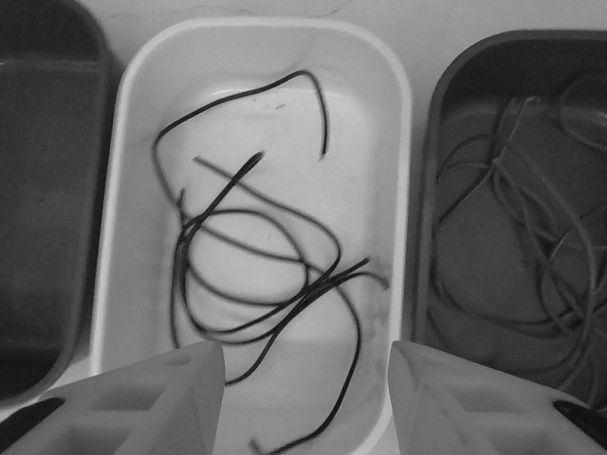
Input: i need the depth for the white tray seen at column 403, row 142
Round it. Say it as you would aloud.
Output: eight inches
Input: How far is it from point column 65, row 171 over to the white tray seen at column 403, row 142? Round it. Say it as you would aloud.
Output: ten inches
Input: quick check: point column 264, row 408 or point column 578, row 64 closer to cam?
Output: point column 578, row 64
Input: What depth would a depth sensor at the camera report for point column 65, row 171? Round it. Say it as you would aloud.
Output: eleven inches
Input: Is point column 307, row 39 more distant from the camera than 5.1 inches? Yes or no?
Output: yes
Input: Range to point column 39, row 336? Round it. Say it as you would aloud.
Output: ten inches
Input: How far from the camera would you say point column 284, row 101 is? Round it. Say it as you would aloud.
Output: ten inches
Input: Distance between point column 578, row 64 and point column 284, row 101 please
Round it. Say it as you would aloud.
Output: seven inches
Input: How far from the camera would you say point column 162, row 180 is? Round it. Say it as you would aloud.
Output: ten inches
